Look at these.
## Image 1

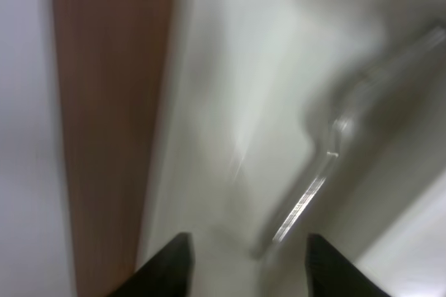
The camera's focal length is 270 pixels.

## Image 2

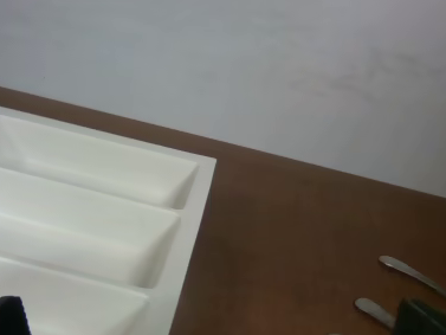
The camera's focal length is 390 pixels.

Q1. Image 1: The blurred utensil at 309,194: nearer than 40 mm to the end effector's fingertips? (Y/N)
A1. N.

